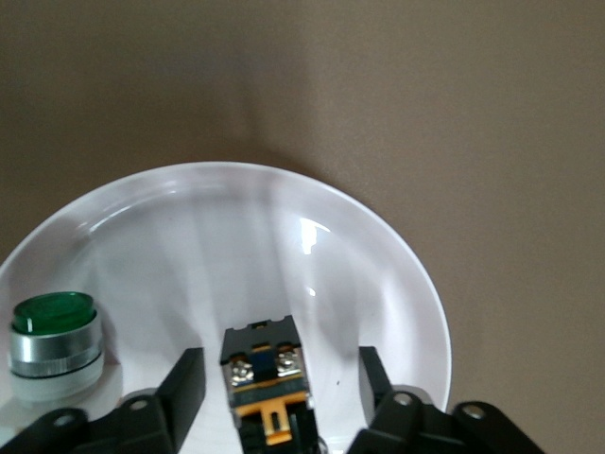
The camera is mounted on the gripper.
Relative to the gripper's fingertips, the plate seen at (187, 253) is positioned 1.4 inches to the left, 2.0 inches up and 0.5 inches back.
